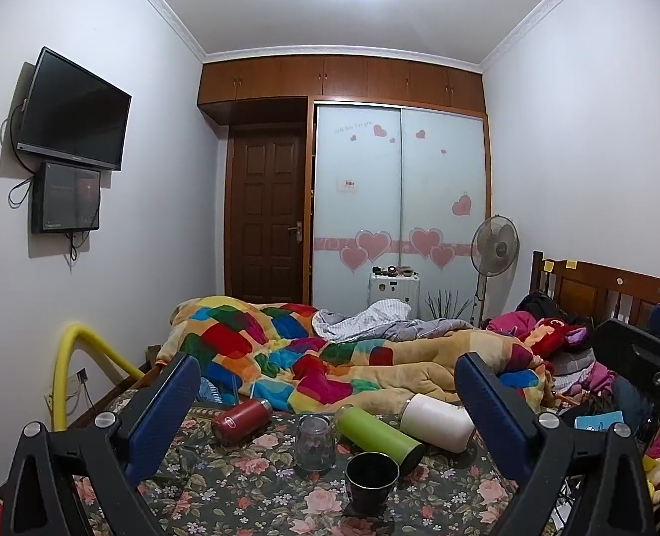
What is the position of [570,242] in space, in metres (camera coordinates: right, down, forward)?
(1.307, -0.138, 1.279)

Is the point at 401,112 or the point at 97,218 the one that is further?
the point at 401,112

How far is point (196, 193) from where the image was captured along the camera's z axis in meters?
2.424

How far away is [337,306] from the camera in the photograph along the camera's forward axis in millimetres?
2408

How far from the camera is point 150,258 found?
173.8cm

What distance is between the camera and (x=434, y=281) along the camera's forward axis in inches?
92.56

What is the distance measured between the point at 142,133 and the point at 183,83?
729 mm

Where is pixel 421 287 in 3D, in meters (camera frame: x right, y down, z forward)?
(0.731, 0.153, 2.360)

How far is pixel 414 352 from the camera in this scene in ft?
3.100

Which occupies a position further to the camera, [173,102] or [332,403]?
[173,102]

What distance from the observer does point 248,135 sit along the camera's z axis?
9.258 feet

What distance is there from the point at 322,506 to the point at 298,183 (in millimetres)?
2771

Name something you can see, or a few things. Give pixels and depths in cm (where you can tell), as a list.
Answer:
- red flask (241,421): 48.3 cm
- clear glass cup (313,444)
- lime-green bottle (379,433): 44.6 cm
- upright dark cup (372,478): 35.4 cm
- flowered tablecloth (248,510): 32.5 cm

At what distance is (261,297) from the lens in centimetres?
299.3

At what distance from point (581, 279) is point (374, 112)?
1.925 meters

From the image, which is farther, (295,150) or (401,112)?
(295,150)

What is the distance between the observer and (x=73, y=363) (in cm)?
97.7

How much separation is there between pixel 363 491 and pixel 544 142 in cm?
202.0
